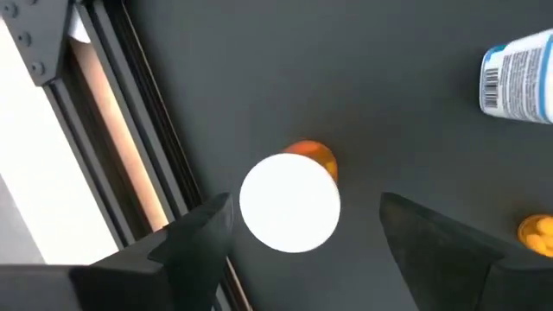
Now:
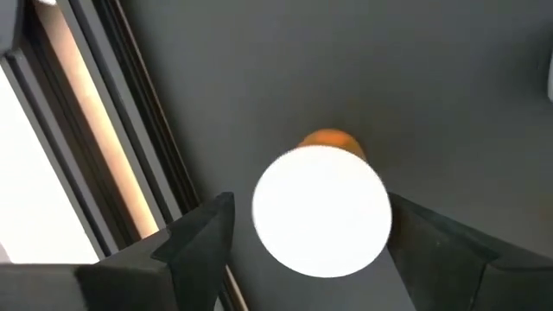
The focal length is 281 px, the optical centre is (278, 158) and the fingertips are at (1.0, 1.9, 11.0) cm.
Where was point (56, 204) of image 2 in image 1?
[85, 208]
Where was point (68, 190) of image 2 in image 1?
[96, 195]
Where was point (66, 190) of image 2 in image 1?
[95, 195]
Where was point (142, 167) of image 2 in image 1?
[156, 173]
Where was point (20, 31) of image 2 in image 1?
[61, 64]
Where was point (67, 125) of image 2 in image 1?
[96, 140]
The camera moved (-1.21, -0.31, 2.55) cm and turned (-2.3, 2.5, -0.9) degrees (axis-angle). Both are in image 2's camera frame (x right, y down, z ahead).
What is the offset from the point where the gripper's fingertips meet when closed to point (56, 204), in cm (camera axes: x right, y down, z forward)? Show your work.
Match in image 1: (85, 208)
Lens distortion: small
Without the rotation = (85, 208) rotated by (2.3, -2.5, 0.9) degrees = (67, 195)
Parallax in x = 67 - 56 = 11 px
Pixels from centre = 67 - 278 = -211 px
Depth = (focal length * move right - pixels from centre * move ahead) / parallax = (281 * (-1.21) - (-211) * 2.55) / 11 = (-340.01 - (-538.05)) / 11 = 198.04 / 11 = 18.0 cm
Right of the camera ≈ -14.4 cm
Down from the camera ≈ 3.0 cm
Offset = (right, down, depth) - fingertips = (-14.4, 3.0, 18.0) - (1.0, 1.9, 11.0) = (-15.4, 1.1, 7.0) cm
If I closed now, would that point be between the fingertips? no
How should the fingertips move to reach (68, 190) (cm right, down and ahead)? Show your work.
Match in image 1: (96, 195)
Lens distortion: small
Without the rotation = (96, 195) rotated by (2.3, -2.5, 0.9) degrees = (78, 181)
Parallax in x = 78 - 68 = 10 px
Pixels from centre = 78 - 278 = -200 px
Depth = (focal length * move right - pixels from centre * move ahead) / parallax = (281 * (-1.21) - (-200) * 2.55) / 10 = (-340.01 - (-510)) / 10 = 169.99 / 10 = 17.0 cm
Right of the camera ≈ -12.9 cm
Down from the camera ≈ 2.0 cm
Offset = (right, down, depth) - fingertips = (-12.9, 2.0, 17.0) - (1.0, 1.9, 11.0) = (-13.9, 0.1, 6.0) cm
If I closed now, would that point be between the fingertips? no
